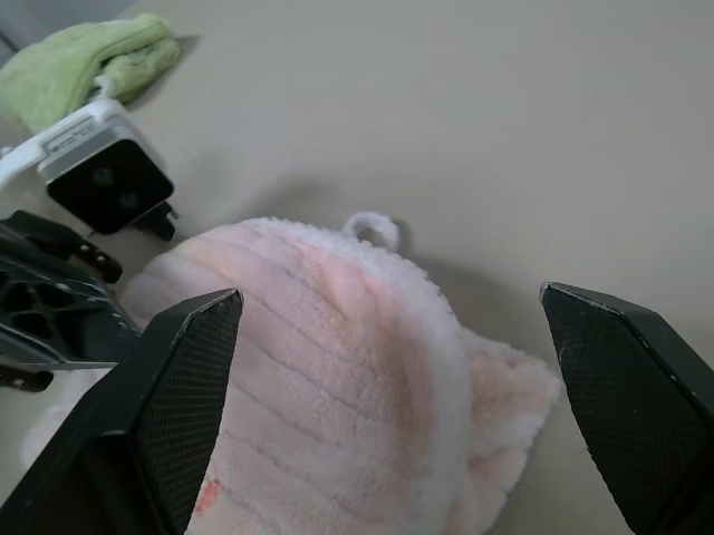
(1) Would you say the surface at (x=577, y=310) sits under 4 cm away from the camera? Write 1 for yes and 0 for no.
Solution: 0
